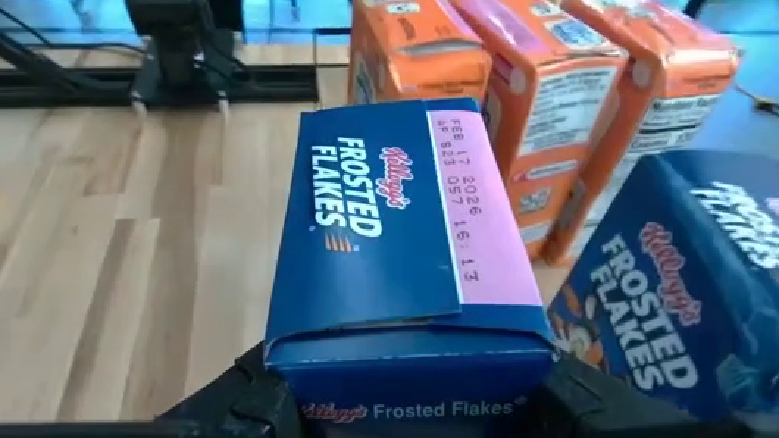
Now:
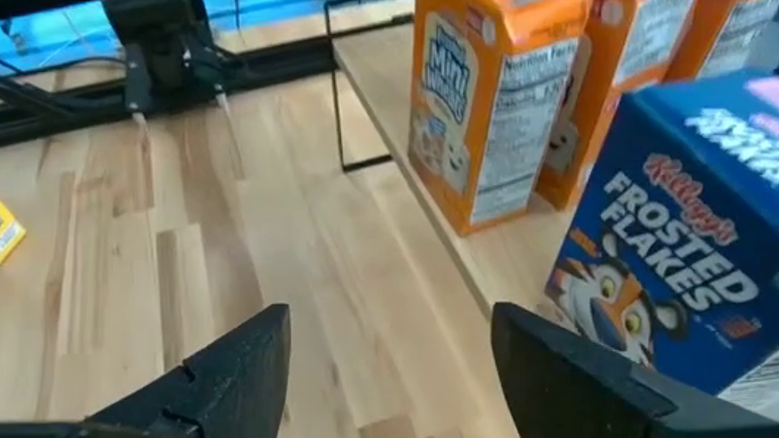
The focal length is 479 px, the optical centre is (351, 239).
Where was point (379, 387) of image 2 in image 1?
hidden
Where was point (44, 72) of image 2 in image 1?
[69, 48]
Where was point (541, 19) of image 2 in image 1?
[435, 73]
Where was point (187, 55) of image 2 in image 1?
[199, 57]
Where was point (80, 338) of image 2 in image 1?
[7, 305]
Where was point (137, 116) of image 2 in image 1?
[137, 105]
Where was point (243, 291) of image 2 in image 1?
[179, 293]
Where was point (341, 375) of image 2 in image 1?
hidden
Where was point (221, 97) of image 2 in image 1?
[223, 103]
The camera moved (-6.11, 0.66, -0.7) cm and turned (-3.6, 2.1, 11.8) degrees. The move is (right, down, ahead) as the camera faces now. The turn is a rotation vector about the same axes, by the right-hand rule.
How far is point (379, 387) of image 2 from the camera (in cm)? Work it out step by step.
Same point in image 1: hidden, so can't triangulate
Depth: about 36.2 cm
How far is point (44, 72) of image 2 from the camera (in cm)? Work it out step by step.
Same point in image 1: (69, 48)
Lens distortion: small
With the camera's turn undone = (69, 48) rotated by (3.6, -2.1, -11.8) degrees = (-1, 75)
Shift in x = -1 - 44 = -45 px
Pixels from centre = -1 - 351 = -352 px
Depth = (focal length * move right - pixels from centre * move ahead) / shift = (479 * (-6.11) - (-352) * (-0.7)) / (-45) = (-2926.69 - 246.4) / (-45) = -3173.09 / (-45) = 70.5 cm
